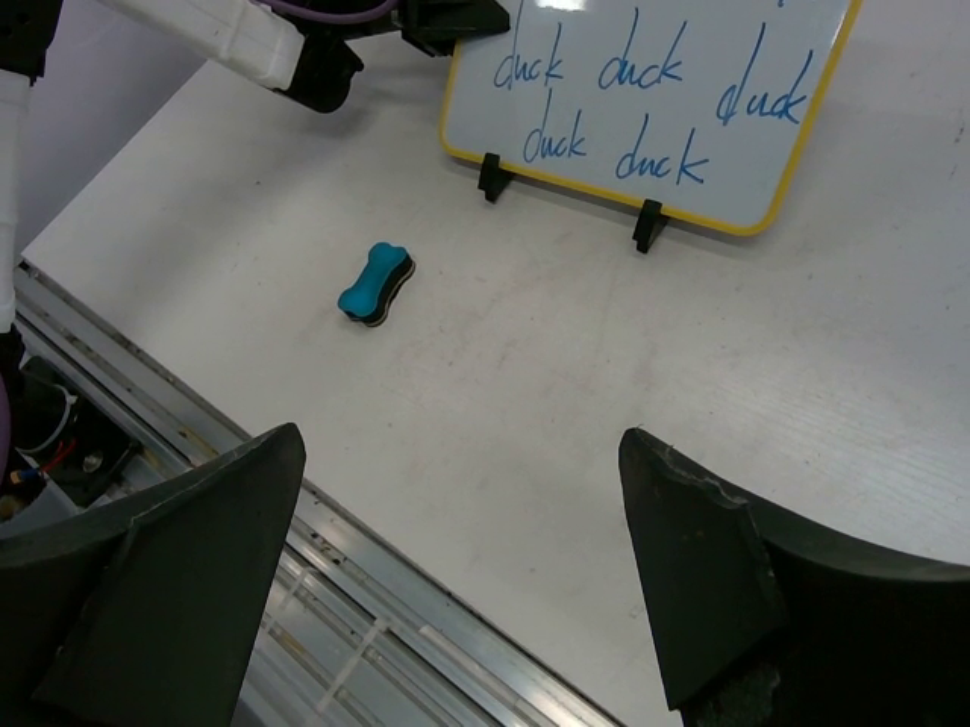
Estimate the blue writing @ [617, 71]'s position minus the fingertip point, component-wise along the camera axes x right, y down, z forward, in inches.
(4.1, -9.5, 11.5)
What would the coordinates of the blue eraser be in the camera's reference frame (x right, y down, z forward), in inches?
(-3.9, -2.3, 19.3)
